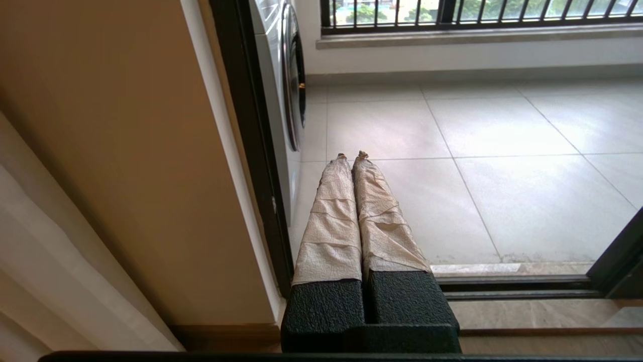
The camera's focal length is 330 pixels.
Identify whichever of the dark floor track at (512, 288) and point (153, 217) lies farther from the camera. The dark floor track at (512, 288) lies farther out.
Please compare point (123, 80) and point (507, 220) and say which is nearer to the camera. Point (123, 80) is nearer the lens.
What's the depth of point (348, 120) in this frame? Depth: 183.8 cm.
